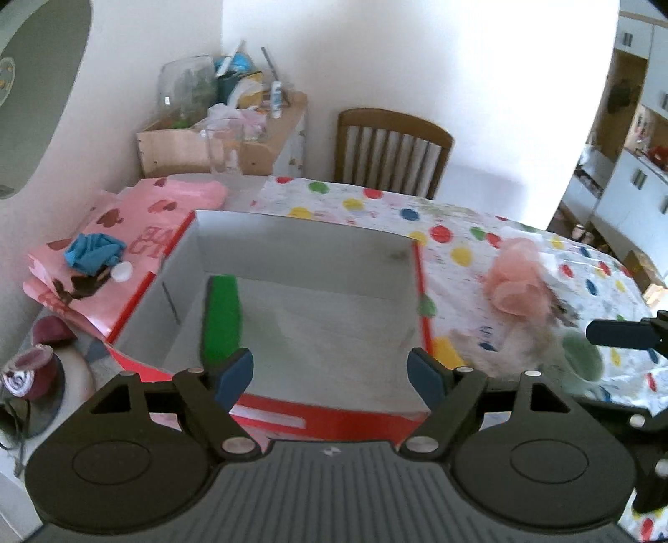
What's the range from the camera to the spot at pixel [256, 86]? It's roughly 751 mm from the lens.
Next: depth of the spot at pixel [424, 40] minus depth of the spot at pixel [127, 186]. About 251 mm.
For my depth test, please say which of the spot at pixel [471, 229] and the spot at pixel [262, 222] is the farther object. The spot at pixel [471, 229] is further.
